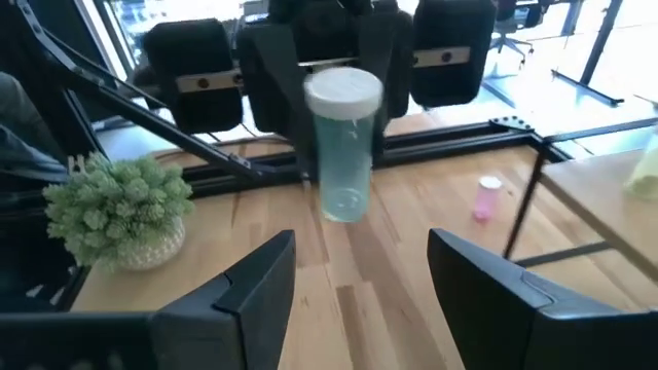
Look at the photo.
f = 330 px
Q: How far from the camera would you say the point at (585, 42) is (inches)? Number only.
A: 120.5
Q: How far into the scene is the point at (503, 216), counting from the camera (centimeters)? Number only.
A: 47.0
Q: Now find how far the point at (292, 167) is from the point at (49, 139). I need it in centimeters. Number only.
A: 85.0
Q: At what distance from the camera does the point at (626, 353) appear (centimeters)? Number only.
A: 4.2
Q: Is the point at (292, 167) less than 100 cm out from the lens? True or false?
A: True.
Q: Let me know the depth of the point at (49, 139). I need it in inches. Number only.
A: 37.3
